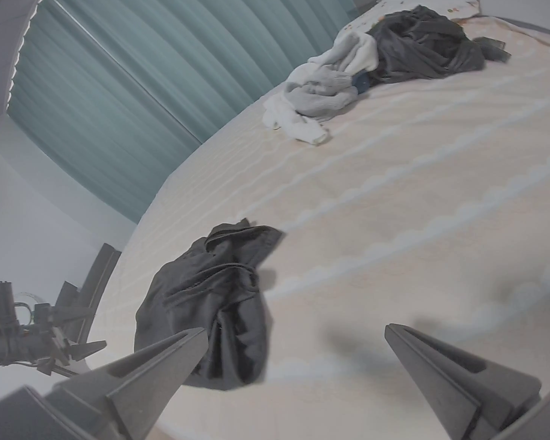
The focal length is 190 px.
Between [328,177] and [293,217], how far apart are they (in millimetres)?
67

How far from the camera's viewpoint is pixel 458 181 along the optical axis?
128 mm

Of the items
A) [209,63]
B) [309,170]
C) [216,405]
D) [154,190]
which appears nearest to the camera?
[216,405]

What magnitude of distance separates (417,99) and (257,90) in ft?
4.740

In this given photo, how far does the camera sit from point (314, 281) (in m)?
0.168

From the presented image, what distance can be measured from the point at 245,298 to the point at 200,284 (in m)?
0.050

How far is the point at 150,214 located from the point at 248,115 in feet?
2.484

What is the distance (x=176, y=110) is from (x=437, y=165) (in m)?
1.848

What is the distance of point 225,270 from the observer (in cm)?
20.1

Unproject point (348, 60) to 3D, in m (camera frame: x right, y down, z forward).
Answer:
(0.126, -0.293, 0.285)

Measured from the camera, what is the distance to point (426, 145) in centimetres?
17.1

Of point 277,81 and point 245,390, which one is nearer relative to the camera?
point 245,390

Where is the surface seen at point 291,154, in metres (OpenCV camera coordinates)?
(0.028, -0.117, 0.342)

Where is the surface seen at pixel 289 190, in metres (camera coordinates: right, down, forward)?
(0.020, -0.043, 0.278)

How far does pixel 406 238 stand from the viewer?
0.444 ft

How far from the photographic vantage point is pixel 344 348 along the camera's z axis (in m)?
0.117

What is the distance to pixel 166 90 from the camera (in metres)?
1.318

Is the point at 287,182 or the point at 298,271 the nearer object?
the point at 298,271

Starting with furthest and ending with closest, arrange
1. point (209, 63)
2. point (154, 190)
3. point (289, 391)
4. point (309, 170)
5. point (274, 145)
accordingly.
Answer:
point (154, 190) → point (209, 63) → point (274, 145) → point (309, 170) → point (289, 391)

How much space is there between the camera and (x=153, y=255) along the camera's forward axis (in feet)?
1.787

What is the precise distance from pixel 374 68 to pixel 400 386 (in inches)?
17.68

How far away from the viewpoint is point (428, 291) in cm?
10.3

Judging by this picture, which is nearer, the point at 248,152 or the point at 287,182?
the point at 287,182
